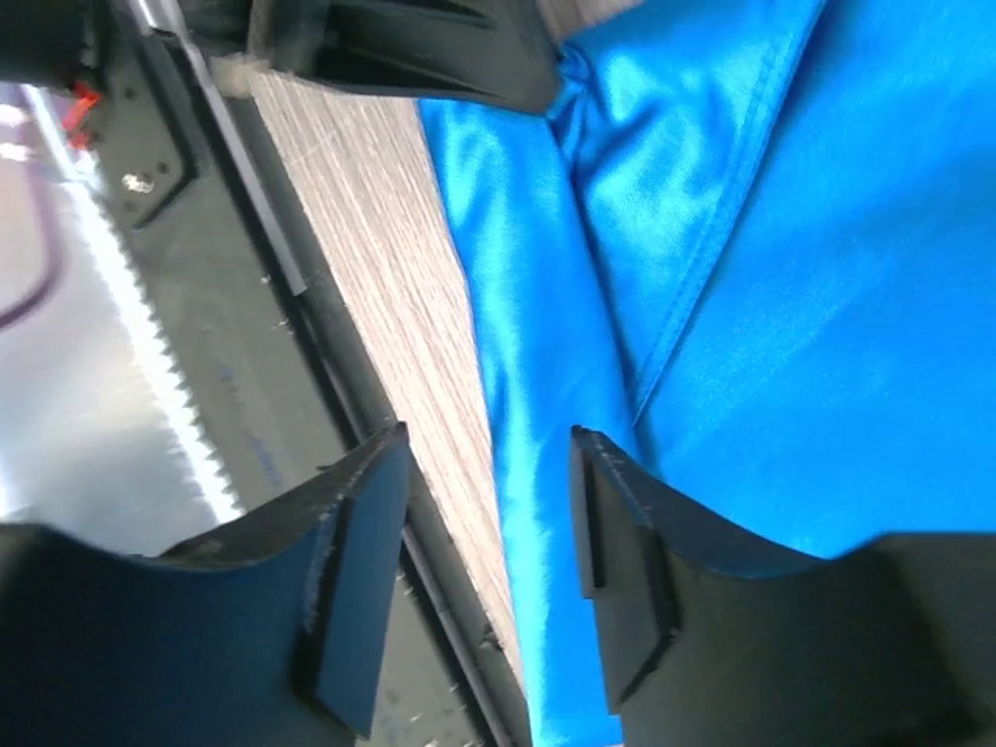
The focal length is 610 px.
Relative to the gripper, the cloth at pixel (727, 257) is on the right.
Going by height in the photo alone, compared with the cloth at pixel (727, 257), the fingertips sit lower.
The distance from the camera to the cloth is 185mm.
